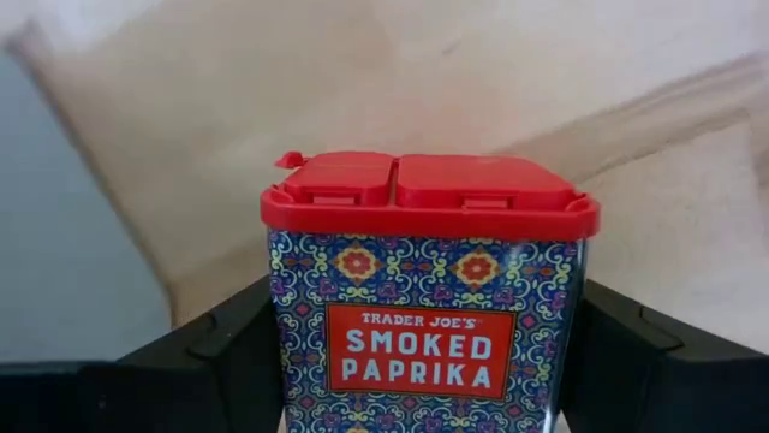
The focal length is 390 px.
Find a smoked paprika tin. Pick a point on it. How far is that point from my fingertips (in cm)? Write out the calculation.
Where the fingertips would meet: at (420, 281), depth ≈ 10.9 cm
Smoked paprika tin: at (428, 300), depth ≈ 7.3 cm
Ahead = object depth - fingertip depth = 7.3 - 10.9 = -3.6 cm
Right of the fingertips ≈ -0.2 cm
Down from the fingertips ≈ -0.3 cm
Straight-line distance = √(ahead² + right² + down²) = √((-3.6)² + (-0.2)² + (-0.3)²) = 3.6 cm
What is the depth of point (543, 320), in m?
0.072
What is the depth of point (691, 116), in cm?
10.5
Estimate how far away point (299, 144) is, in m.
0.122
